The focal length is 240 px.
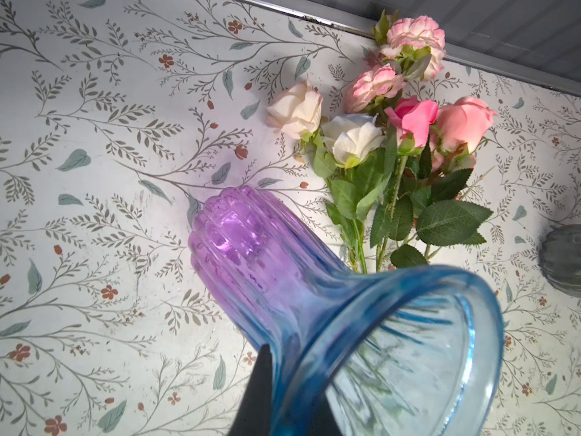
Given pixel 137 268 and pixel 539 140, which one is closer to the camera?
pixel 137 268

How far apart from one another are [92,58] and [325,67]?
0.27 m

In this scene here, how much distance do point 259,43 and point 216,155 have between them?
146 mm

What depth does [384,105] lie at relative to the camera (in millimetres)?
299

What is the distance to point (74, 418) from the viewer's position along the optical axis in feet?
0.78

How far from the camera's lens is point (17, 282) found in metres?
0.23

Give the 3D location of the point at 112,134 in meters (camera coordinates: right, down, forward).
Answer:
(-0.195, -0.085, 0.260)

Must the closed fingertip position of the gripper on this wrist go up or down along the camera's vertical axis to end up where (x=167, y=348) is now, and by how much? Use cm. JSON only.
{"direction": "down", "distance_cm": 8.2}

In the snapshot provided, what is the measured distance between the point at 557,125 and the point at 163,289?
651mm

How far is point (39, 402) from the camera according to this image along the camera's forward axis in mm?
230

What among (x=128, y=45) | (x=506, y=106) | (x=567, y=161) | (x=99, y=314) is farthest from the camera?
(x=567, y=161)

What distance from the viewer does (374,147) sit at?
0.28 m

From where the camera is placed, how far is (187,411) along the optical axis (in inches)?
10.35

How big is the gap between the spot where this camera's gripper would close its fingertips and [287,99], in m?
0.23

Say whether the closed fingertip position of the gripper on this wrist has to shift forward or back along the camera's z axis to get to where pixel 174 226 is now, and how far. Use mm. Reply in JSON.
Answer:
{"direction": "forward", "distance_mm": 177}

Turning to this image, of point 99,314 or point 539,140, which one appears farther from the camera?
point 539,140

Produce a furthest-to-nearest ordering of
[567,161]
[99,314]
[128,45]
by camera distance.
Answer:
[567,161], [128,45], [99,314]

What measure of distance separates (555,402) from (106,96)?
737mm

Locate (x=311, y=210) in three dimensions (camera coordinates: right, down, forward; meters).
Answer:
(0.026, -0.008, 0.313)

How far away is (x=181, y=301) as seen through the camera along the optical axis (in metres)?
0.27

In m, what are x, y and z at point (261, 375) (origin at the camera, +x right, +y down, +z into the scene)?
(-0.009, 0.046, 0.076)

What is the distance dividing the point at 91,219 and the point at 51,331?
0.358ft

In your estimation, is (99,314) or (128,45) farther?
(128,45)

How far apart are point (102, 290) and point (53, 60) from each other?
0.768 feet

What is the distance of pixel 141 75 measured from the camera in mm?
271

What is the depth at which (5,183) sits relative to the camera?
0.23 meters

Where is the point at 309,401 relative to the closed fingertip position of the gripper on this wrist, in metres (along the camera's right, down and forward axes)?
(0.009, -0.004, -0.027)
